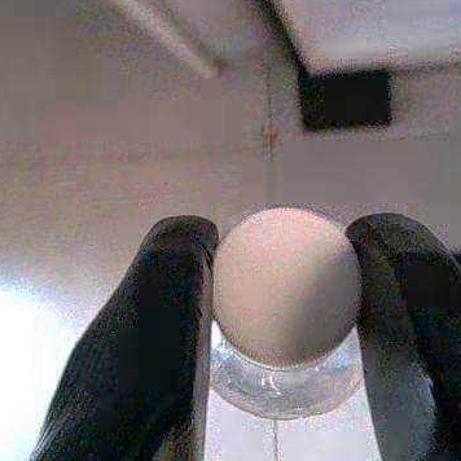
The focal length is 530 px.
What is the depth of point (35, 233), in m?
0.812
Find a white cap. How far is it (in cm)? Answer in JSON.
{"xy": [286, 268], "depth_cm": 9.0}
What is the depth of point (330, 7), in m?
0.586
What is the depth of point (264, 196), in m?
0.701
